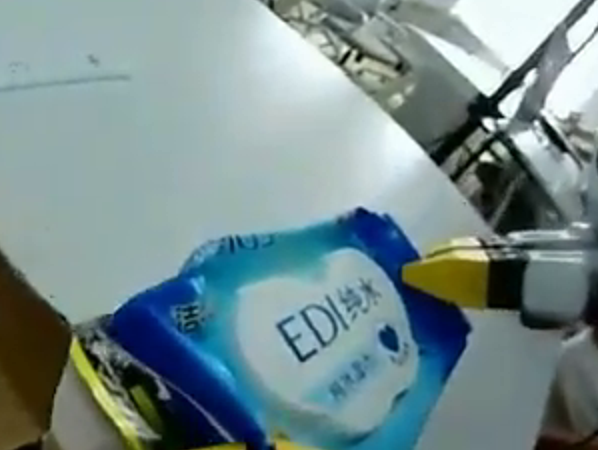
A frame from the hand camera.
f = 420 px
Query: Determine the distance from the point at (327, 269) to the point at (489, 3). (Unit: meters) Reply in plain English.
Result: Close to 4.304 metres.
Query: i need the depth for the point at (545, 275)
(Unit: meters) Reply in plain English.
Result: 0.179 metres, roughly.
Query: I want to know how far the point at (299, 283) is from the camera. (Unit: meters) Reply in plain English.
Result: That's 0.160 metres.
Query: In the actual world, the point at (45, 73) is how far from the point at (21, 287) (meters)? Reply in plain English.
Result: It comes to 0.316 metres.
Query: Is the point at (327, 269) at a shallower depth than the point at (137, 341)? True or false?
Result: False.
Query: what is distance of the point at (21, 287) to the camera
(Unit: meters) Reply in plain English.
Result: The depth is 0.116 metres.
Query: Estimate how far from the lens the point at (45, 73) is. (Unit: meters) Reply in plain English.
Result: Close to 0.336 metres.
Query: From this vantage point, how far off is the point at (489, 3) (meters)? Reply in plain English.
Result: The camera is 3.402 metres from the point at (489, 3).
